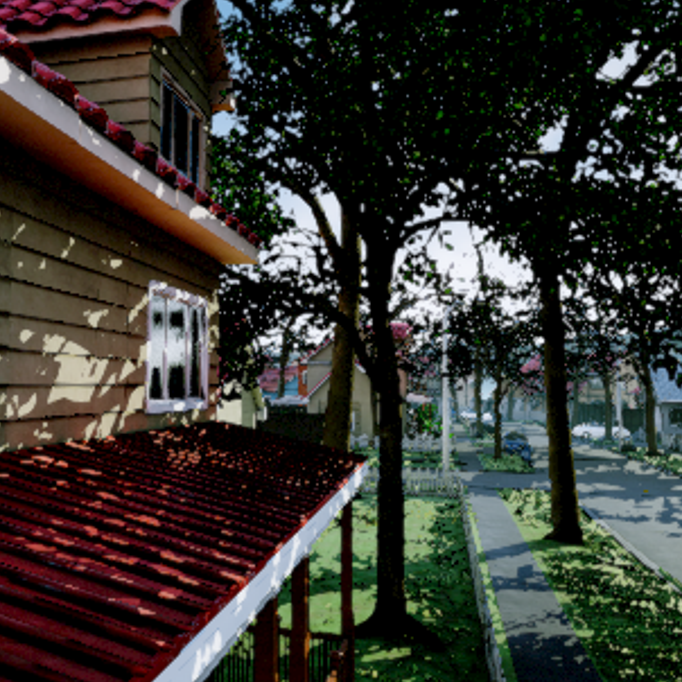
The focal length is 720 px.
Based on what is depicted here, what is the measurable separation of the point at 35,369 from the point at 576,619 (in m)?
13.1

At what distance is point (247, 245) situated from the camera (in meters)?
9.46

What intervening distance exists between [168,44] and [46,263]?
12.4ft

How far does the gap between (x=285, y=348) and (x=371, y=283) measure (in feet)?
199

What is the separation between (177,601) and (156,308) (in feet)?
17.1

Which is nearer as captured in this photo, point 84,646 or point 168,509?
point 84,646

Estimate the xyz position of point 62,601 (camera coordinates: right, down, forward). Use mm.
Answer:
(-1068, 979, 2646)

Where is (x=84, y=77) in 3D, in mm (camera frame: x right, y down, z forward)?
(-2847, -2898, 7494)

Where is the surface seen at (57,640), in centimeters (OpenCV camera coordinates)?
(-94, 97, 229)

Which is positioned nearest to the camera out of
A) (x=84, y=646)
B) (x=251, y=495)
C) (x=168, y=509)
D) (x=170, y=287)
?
(x=84, y=646)

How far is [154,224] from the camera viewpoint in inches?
295

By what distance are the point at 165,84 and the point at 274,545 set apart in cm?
587

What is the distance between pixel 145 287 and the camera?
728 centimetres

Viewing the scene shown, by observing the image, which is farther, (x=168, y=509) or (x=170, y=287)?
(x=170, y=287)

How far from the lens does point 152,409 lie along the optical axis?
7425mm

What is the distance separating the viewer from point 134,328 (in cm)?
697

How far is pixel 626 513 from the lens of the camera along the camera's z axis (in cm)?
2861

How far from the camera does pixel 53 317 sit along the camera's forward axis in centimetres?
541

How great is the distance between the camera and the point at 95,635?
245cm

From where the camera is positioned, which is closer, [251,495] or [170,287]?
[251,495]

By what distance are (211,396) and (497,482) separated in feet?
96.6

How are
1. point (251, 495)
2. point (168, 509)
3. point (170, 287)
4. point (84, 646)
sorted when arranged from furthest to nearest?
1. point (170, 287)
2. point (251, 495)
3. point (168, 509)
4. point (84, 646)

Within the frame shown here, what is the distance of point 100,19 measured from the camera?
7.35m
